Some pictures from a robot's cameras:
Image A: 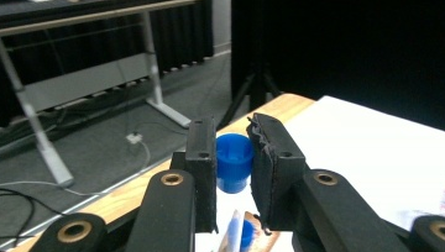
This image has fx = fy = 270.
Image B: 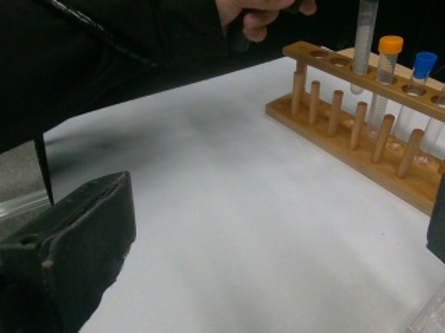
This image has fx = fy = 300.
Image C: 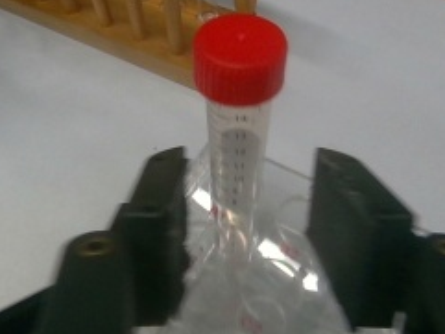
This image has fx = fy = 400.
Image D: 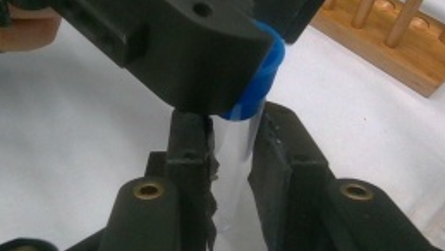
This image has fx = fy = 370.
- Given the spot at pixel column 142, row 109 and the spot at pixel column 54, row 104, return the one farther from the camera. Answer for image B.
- The spot at pixel column 142, row 109.
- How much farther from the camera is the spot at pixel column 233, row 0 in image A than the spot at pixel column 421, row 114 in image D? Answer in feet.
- 3.4 feet.
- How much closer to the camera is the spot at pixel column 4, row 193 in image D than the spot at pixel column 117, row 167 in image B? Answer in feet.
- 0.5 feet.
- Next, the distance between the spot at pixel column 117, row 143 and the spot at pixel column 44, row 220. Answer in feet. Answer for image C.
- Approximately 0.2 feet.
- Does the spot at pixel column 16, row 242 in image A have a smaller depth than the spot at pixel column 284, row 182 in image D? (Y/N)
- N.
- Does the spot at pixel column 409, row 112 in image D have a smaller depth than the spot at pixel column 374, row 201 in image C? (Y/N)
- N.
